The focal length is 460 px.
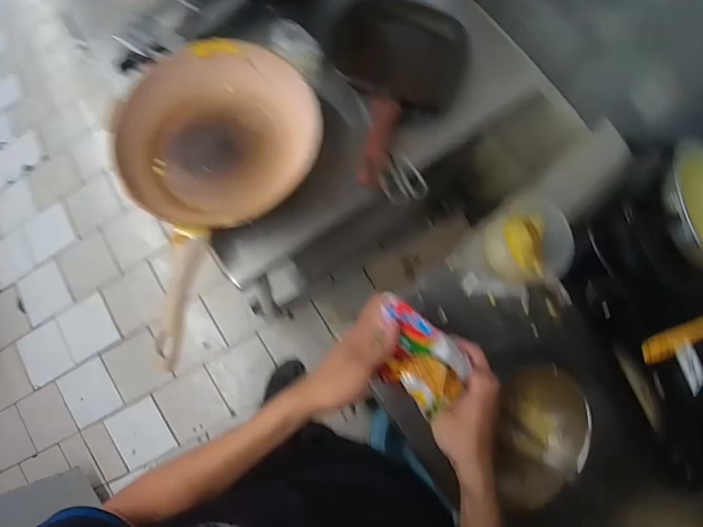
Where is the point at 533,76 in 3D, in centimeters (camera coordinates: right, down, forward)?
(43.0, -41.0, 92.7)

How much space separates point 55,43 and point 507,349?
79.59 inches

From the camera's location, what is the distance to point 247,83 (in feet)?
2.173

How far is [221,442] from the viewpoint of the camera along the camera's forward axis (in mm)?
398

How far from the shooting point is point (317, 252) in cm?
136.9

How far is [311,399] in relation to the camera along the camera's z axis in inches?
16.36

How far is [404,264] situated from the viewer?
1127 millimetres

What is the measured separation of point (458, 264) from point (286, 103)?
349 mm

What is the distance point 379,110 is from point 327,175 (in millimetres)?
132

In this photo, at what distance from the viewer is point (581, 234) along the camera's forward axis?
0.624 meters

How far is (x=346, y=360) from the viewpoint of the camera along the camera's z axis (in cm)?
42.9

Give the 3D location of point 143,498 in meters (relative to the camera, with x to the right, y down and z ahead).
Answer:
(-0.188, 0.229, 0.366)

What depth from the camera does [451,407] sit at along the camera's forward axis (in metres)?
0.431

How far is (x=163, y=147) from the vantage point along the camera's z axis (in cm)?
66.8

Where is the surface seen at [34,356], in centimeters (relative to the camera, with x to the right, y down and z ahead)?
(-101.9, 32.0, 122.4)
